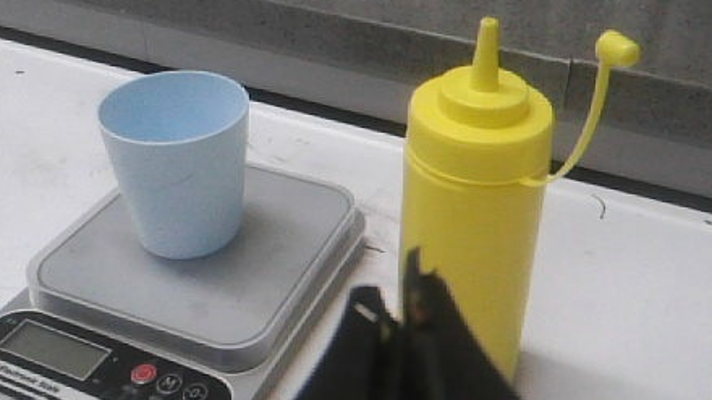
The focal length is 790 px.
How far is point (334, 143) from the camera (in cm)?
61.0
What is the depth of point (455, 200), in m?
0.308
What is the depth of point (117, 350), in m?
0.395
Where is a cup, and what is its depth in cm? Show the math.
Position in the image: (172, 127)
Edge pixels: (173, 72), (173, 258)
Apparent span = 258 - 72 = 186 px
True span ≈ 10.1 cm
Distance = focal length · true span / apparent span = 790 · 10.1 / 186 = 42.9 cm
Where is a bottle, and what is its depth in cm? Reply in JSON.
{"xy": [478, 143], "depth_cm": 30.4}
